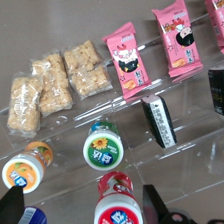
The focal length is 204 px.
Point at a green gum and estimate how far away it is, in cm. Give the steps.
Position in the image: (103, 150)
Edges: (83, 151), (121, 141)
Apparent size = √((121 − 83)² + (151 − 141)²) = 39 px
Physical size ≈ 5.4 cm
Depth = focal length × physical size / apparent size = 204 × 5.4 / 39 = 28.2 cm
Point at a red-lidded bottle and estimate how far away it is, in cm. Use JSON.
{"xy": [118, 216], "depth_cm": 22.3}
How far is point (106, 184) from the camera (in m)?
0.276
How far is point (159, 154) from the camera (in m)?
0.448
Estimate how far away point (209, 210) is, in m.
0.469
